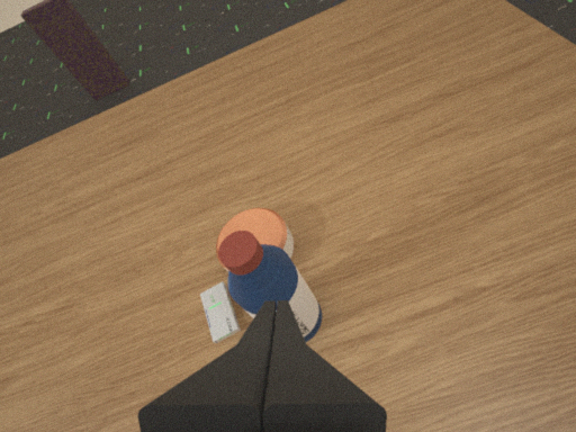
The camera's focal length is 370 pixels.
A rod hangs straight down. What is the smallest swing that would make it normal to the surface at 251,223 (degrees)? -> 0 deg
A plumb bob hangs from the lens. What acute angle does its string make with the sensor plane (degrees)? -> 51 deg
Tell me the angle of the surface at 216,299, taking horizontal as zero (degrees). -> 0 deg
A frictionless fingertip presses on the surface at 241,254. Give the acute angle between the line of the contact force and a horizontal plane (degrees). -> 90 deg
